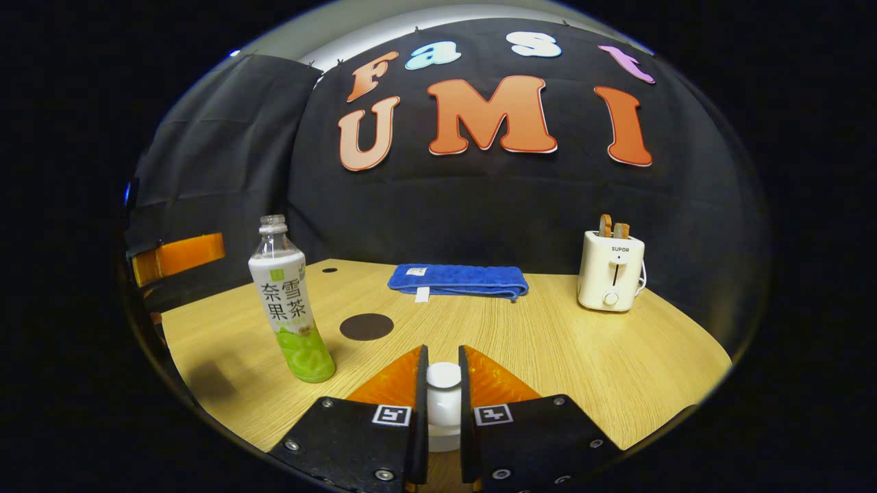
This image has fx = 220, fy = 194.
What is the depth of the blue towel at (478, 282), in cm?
59.7
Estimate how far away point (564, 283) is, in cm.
55.8
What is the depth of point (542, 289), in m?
0.529
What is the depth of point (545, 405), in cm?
6.5
